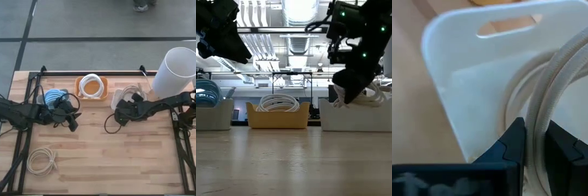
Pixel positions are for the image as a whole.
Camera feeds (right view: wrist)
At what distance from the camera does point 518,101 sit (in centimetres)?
14.8

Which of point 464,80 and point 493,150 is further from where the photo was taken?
point 464,80

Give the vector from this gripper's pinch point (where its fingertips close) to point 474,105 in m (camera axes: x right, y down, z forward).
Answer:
(-0.042, -0.011, 0.059)

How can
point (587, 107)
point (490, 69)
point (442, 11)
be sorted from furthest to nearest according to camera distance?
point (442, 11) → point (490, 69) → point (587, 107)

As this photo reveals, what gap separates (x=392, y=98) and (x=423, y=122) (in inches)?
1.26

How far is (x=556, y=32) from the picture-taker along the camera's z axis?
0.486 feet

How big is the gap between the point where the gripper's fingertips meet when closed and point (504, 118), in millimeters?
48

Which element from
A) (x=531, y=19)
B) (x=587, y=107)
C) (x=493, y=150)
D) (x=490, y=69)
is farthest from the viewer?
(x=531, y=19)

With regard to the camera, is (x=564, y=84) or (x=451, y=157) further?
(x=451, y=157)

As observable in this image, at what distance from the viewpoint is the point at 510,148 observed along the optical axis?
2.67 inches

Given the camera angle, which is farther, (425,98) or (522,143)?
(425,98)

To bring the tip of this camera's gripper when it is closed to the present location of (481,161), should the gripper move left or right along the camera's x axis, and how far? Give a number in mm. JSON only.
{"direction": "left", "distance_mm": 31}

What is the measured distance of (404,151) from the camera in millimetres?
159

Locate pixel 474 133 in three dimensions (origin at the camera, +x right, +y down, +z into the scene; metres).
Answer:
(-0.014, 0.032, 0.166)

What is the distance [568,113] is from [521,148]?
0.305 feet

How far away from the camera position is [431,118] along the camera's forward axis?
0.168 meters

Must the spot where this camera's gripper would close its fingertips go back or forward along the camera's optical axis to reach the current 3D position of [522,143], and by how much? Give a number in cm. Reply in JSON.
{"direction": "back", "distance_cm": 3.2}

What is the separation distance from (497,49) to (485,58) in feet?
0.045

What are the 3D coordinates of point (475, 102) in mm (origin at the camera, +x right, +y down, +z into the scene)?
(-12, 4, 165)

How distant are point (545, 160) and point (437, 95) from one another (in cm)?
11.8

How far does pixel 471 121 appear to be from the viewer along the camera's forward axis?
166 mm

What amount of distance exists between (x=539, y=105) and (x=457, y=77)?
98mm

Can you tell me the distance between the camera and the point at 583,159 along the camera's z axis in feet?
0.184

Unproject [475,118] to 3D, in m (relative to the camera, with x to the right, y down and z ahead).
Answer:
(-0.013, 0.019, 0.165)

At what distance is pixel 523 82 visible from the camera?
0.475 ft

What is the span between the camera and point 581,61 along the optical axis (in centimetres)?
7.6

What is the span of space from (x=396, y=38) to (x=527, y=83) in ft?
0.414
